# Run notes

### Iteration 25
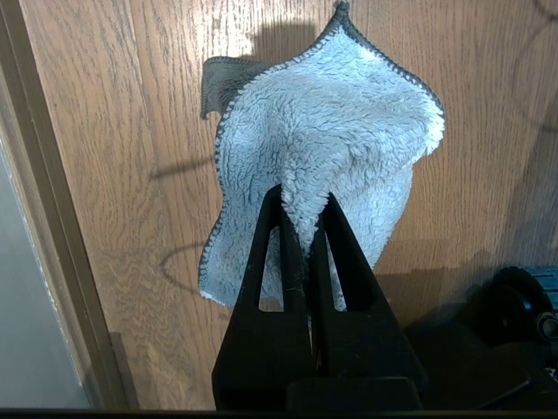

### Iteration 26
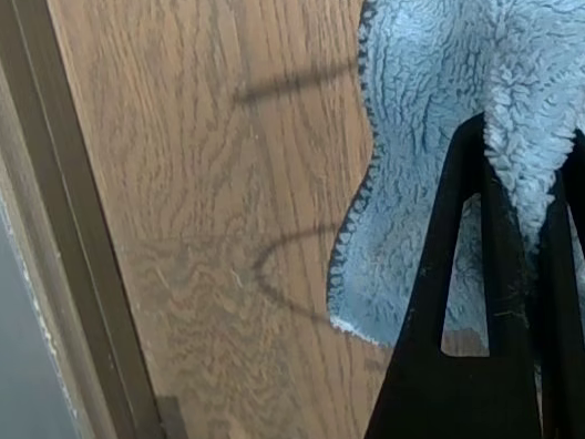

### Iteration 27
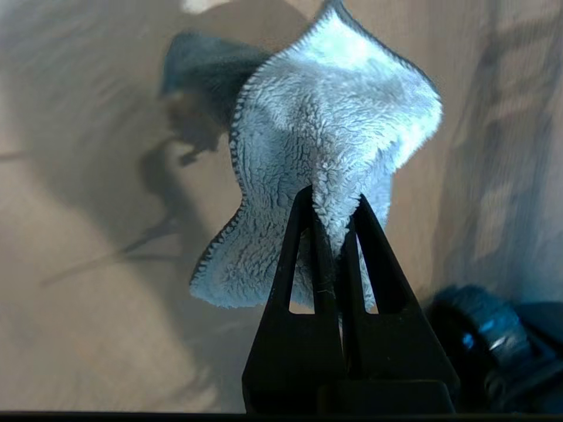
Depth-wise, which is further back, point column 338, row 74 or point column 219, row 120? point column 219, row 120
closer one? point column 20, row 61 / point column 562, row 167 point column 20, row 61
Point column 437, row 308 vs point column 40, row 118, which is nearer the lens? point column 40, row 118
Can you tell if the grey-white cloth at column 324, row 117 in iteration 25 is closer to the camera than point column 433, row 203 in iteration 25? yes
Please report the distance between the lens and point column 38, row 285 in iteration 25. 44.7 cm
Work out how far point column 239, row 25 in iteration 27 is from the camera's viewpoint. 30.4 cm
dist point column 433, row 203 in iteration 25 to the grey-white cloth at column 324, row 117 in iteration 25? 43.0 cm
